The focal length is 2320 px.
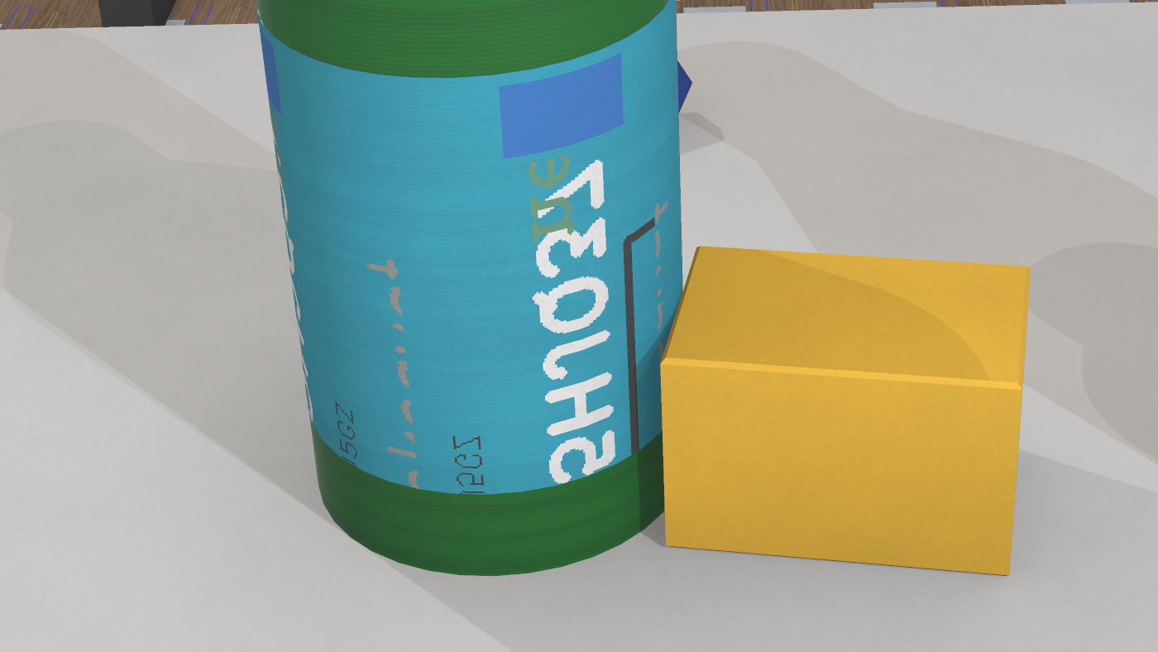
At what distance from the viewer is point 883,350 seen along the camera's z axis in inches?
12.96

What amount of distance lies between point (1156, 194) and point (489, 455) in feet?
0.533

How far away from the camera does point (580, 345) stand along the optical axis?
32.7cm

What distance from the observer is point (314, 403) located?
1.142ft

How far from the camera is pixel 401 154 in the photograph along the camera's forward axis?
1.010ft

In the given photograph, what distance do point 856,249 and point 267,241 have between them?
0.358 ft

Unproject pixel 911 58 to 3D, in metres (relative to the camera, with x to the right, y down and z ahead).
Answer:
(0.070, -0.056, 0.486)

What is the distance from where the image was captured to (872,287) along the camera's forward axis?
344 mm

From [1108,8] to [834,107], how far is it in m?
0.076

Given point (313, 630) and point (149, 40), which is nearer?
point (313, 630)

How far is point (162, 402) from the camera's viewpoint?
0.388 m

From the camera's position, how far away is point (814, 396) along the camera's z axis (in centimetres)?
32.8

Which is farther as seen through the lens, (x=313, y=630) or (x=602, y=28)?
(x=313, y=630)

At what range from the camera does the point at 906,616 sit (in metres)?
0.332

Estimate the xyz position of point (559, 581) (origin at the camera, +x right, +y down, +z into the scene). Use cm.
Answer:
(-0.3, 3.8, 34.2)

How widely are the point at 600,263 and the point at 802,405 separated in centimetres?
3.6

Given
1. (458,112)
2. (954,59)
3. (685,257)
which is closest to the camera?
(458,112)

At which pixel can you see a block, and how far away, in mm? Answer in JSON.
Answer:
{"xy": [845, 408], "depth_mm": 328}
